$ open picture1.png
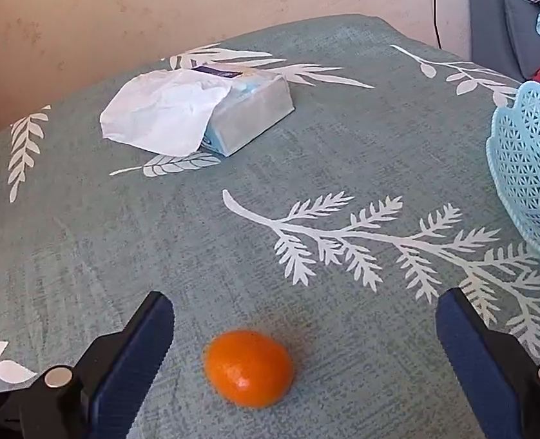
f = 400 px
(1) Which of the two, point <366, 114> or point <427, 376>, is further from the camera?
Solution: point <366, 114>
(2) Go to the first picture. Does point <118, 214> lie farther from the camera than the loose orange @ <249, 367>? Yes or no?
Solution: Yes.
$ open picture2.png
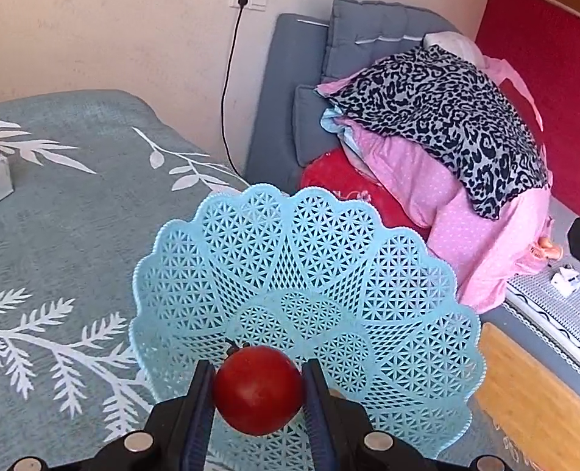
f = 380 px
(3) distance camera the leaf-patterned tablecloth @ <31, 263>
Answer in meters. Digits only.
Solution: 0.238
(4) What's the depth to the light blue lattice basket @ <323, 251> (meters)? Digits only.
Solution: 0.297
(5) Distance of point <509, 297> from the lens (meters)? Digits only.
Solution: 1.085
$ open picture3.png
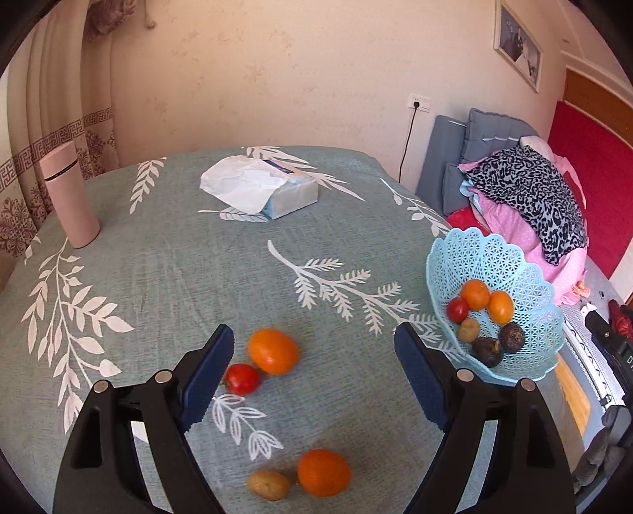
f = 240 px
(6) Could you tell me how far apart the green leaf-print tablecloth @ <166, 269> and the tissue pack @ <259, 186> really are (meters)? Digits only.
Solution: 0.160
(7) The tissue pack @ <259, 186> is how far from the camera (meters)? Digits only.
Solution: 0.310
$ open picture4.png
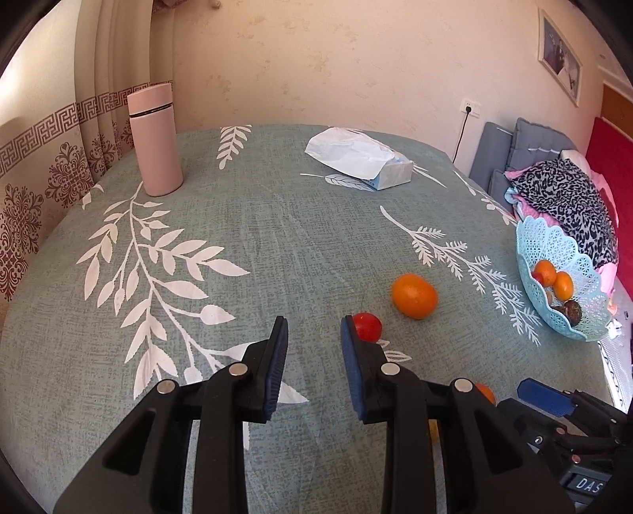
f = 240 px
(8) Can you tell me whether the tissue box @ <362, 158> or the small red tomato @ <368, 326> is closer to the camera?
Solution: small red tomato
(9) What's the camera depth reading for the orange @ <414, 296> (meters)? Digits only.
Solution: 0.186
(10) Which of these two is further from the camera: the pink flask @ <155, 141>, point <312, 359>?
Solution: pink flask @ <155, 141>
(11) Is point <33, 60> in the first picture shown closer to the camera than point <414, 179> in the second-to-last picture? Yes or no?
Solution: Yes.
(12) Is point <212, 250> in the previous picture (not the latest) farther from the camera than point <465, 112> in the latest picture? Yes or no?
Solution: No.
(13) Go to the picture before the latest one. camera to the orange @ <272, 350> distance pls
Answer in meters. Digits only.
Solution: 0.178
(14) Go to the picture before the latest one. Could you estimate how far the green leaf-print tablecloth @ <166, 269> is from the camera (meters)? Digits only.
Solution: 0.251
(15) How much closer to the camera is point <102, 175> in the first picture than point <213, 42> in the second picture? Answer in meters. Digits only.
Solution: 0.849
